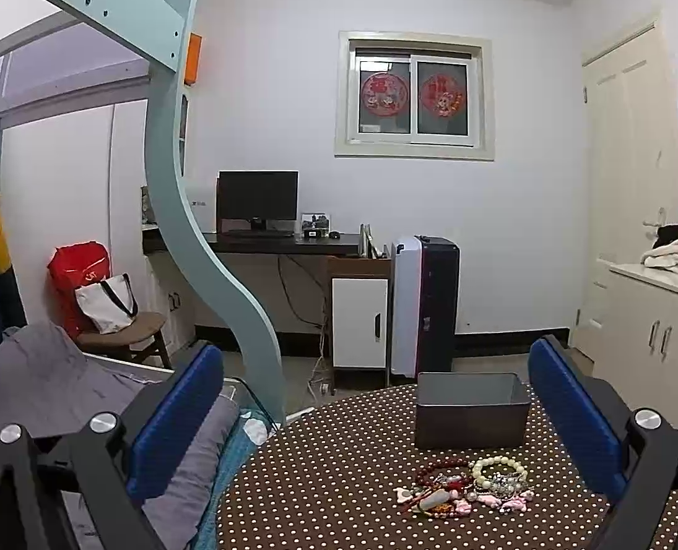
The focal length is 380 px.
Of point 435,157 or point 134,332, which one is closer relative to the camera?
point 134,332

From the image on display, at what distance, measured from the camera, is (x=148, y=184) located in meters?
0.891

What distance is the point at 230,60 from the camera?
2.208m

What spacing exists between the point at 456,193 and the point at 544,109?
2.909 ft

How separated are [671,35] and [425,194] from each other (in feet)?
5.774

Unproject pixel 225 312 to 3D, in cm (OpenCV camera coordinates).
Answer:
(-28.7, 9.7, 93.9)

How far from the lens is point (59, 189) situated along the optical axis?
4.639ft

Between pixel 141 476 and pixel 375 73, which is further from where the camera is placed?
pixel 375 73

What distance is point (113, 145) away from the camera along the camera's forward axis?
1.792m

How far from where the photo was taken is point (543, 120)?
7.070 ft

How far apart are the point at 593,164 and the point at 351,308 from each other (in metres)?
1.823

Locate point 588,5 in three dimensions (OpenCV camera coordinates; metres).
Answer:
(1.660, -1.791, 1.694)

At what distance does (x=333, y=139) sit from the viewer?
89.60 inches

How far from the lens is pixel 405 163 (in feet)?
7.477

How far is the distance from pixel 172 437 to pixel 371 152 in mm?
2344

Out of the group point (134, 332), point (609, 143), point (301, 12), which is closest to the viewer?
point (134, 332)

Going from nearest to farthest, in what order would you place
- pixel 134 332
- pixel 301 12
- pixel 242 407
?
1. pixel 242 407
2. pixel 134 332
3. pixel 301 12

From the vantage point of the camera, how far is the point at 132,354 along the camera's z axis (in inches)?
59.18

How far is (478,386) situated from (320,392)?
5.030ft

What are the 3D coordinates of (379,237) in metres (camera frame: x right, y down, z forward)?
(0.248, -0.230, 2.358)

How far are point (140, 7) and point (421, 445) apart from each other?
0.958 meters

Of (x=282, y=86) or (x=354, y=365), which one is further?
(x=282, y=86)

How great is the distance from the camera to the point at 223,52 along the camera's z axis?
2.199 metres
